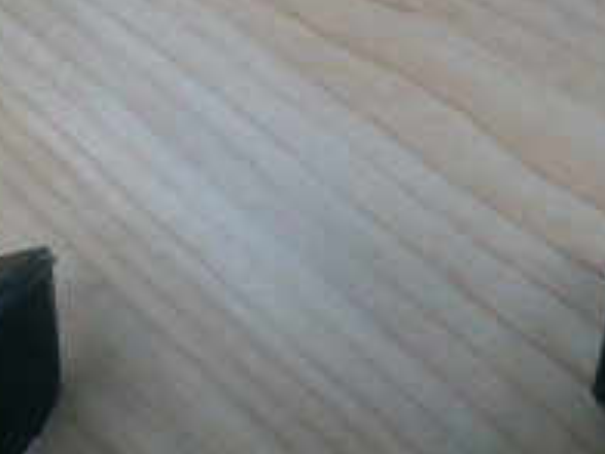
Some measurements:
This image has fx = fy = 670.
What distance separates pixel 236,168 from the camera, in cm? 14.8
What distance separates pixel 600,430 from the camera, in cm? 12.4
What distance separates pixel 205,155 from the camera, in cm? 14.9
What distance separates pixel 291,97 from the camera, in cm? 15.8
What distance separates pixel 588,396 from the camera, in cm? 12.7
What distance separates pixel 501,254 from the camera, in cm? 14.0
